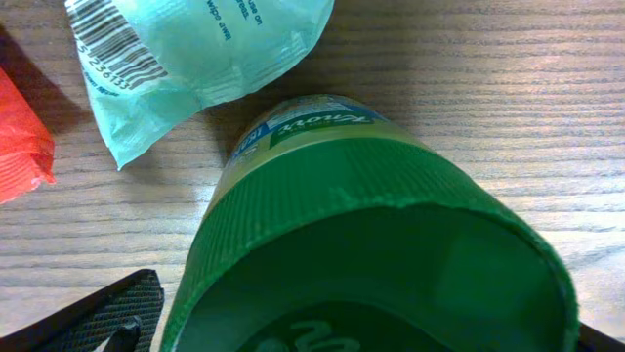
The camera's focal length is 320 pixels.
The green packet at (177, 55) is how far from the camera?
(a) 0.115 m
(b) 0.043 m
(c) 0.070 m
c
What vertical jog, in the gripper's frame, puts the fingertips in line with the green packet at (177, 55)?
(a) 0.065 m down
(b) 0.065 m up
b
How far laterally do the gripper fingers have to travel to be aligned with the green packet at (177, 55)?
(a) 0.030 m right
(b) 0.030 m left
b
